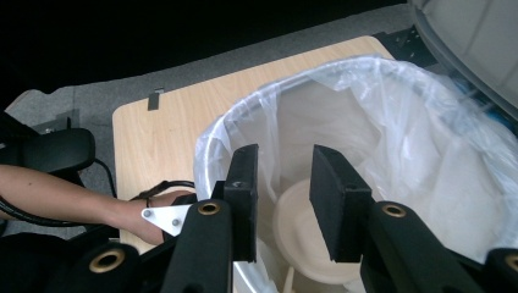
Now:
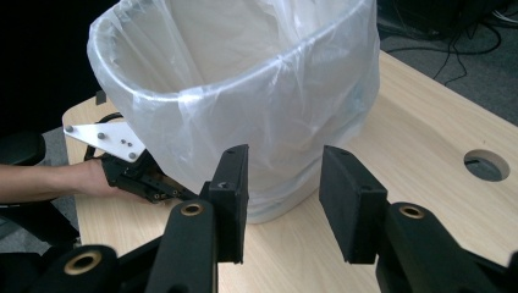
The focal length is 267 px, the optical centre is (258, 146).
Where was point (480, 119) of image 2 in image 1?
out of view
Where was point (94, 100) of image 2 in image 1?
[146, 104]
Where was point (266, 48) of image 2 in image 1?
[351, 136]
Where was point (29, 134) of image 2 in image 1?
[83, 135]
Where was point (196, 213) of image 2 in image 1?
on the gripper
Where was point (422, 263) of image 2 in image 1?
on the gripper
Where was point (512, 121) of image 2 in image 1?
out of view
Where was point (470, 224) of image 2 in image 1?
out of view
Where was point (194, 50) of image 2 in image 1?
[282, 137]
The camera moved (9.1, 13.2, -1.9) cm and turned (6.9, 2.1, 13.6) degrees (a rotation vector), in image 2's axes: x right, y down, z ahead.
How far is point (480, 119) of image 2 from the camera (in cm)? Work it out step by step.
Same point in image 1: out of view, so can't triangulate
Estimated depth: about 38.6 cm
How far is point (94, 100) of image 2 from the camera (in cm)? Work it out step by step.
Same point in image 1: (146, 104)
Lens distortion: small
Corrected for the turn = (146, 104) rotated by (-6.9, -2.1, -13.6) degrees = (132, 165)
Parallax in y = 165 - 100 = 65 px
Pixels from centre = 165 - 146 = 19 px
Depth = (focal length * move down - pixels from centre * move ahead) / parallax = (267 * 13.2 - 19 * (-1.9)) / 65 = (3524.4 - (-36.1)) / 65 = 3560.5 / 65 = 54.8 cm
